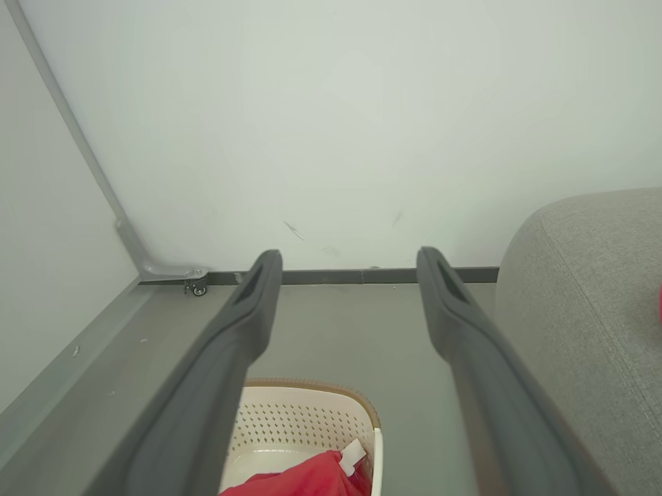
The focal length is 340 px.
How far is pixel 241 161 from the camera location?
2.766ft

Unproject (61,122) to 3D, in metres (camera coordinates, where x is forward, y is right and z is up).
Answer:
(0.883, -0.687, 0.321)

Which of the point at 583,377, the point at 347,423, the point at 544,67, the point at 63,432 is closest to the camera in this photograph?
the point at 583,377

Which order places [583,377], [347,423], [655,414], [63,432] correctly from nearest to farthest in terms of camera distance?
[655,414] → [583,377] → [347,423] → [63,432]

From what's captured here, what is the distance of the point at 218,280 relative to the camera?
1.07m

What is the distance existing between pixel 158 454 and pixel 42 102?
1105mm

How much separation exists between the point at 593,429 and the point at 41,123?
3.838 ft

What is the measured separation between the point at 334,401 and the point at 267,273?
47.5 cm

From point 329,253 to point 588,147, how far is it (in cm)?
61.0

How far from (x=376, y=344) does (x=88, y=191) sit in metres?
0.87

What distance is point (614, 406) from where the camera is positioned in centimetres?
25.8

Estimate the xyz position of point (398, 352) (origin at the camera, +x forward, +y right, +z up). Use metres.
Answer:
(0.755, 0.155, -0.235)

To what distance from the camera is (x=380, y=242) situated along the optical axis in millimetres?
886

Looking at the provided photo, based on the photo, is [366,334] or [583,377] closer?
[583,377]

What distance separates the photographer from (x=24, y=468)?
642 millimetres

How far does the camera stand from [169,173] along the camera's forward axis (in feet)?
2.96

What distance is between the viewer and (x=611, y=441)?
24.8cm

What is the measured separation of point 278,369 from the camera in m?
0.77

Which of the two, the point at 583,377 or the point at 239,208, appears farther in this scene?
the point at 239,208

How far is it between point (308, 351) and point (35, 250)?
67.5cm

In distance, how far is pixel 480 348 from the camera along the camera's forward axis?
2.86 inches

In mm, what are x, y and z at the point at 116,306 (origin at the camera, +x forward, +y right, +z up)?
(975, -616, -168)
